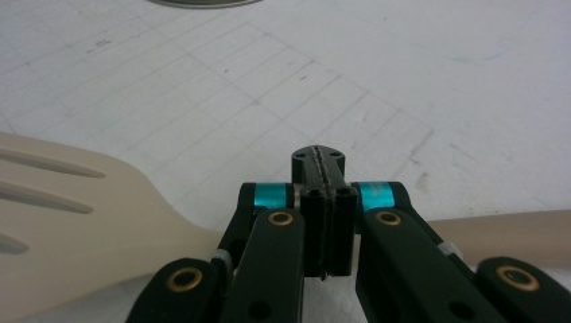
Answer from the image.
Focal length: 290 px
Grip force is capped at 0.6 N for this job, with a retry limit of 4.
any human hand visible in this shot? No, there's no human hand in view.
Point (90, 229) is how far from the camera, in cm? 9.4 cm.
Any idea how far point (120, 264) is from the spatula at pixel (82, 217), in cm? 2.2 cm.
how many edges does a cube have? 12 edges
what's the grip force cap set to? The grip force cap is 0.6 N.
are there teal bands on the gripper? Yes, there's a shiny teal band on each side of the gripper.
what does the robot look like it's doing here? It seems to be picking up or handling a cream slotted spatula.
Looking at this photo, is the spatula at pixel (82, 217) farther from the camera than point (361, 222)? Yes.
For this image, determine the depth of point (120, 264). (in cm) 9.0 cm.
